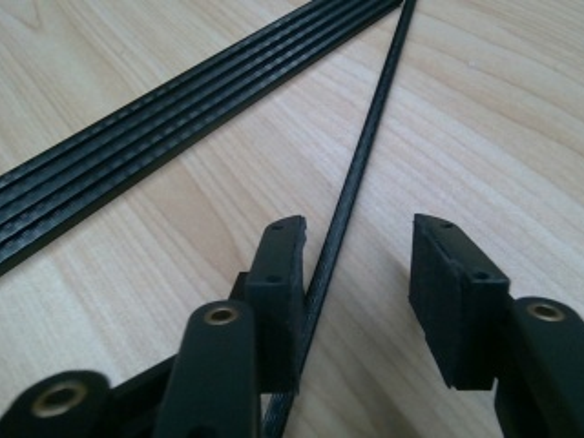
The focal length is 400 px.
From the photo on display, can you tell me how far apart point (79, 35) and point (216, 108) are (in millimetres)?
73

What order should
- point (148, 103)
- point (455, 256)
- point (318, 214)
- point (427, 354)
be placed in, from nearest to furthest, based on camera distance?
point (455, 256)
point (427, 354)
point (318, 214)
point (148, 103)

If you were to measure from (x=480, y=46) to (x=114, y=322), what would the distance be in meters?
0.157

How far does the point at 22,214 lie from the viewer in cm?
12.6

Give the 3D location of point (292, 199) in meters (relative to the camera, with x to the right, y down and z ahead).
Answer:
(0.001, -0.006, 0.124)

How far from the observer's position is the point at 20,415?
0.174 feet

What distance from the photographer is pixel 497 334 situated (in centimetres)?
6.7

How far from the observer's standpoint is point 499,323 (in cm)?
6.6

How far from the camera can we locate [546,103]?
132mm

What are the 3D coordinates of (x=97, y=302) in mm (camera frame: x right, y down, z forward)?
(-54, 23, 115)

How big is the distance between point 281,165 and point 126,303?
61mm

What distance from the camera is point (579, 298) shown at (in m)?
0.103

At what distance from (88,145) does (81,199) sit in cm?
2.0

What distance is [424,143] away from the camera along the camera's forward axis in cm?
12.9

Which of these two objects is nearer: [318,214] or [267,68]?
[318,214]

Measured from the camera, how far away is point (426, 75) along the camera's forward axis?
0.465 ft

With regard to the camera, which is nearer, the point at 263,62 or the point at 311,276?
the point at 311,276
